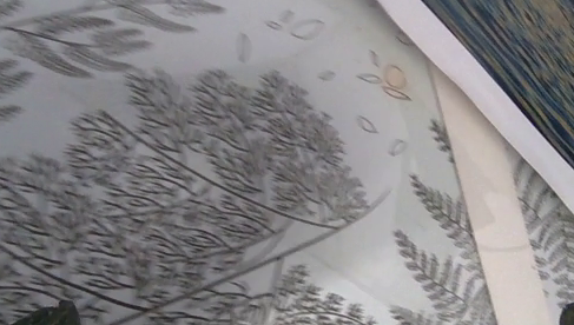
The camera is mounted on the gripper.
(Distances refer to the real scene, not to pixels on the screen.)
What distance is there between the point at <279, 151> and the point at <495, 259>? A rough figure will do. Reply in plain English.
The distance is about 8 cm.
What distance is there between the point at <551, 44> and the point at <154, 224>? A rough figure will do. Reply in plain English.
The distance is about 16 cm.
What distance is there between the point at <220, 205> and the point at <129, 314>? A rough figure will do. Reply in plain English.
The distance is about 3 cm.
At what distance from the camera does the point at <222, 232> appear? A rough figure will do. Reply in plain English.
12 cm.
How far back from the lens is the point at <220, 205>? A rough figure will do. Reply in plain English.
It's roughly 12 cm from the lens.
